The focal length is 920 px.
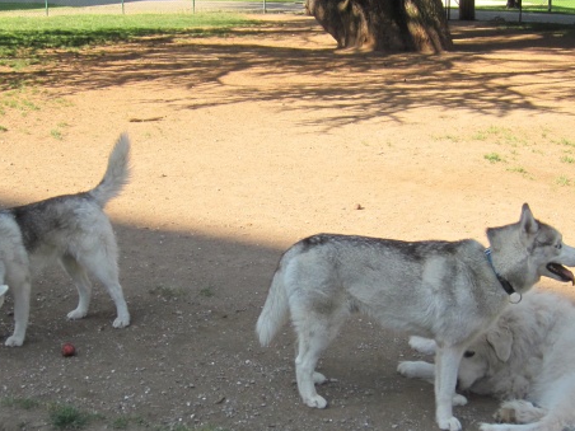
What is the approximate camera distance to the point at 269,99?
1861 cm

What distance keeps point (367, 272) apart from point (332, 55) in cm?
1959

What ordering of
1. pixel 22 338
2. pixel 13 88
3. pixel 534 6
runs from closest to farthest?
pixel 22 338 < pixel 13 88 < pixel 534 6

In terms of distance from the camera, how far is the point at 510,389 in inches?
264

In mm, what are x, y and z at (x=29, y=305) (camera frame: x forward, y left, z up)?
(8170, 2302, -807)

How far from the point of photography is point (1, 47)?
86.3ft

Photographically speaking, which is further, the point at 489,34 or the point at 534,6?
the point at 534,6

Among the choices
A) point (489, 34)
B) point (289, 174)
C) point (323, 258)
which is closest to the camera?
point (323, 258)

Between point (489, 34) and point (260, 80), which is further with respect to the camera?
point (489, 34)

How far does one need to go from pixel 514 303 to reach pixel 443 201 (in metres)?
5.01

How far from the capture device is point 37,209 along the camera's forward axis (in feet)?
24.9

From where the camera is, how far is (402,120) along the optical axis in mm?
16448

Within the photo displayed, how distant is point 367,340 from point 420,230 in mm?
2837

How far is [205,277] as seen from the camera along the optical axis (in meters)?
8.96

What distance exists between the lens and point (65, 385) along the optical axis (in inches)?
259

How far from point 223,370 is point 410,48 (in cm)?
1940

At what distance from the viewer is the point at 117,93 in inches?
753

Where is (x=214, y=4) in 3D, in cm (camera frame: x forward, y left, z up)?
(4885, 387, 1115)

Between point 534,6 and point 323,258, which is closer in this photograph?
point 323,258

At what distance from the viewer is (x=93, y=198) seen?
25.7 ft

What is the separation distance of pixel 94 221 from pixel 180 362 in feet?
4.74

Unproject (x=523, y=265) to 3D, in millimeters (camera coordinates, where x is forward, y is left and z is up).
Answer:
(6134, -1573, -331)

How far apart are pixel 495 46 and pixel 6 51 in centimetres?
1425
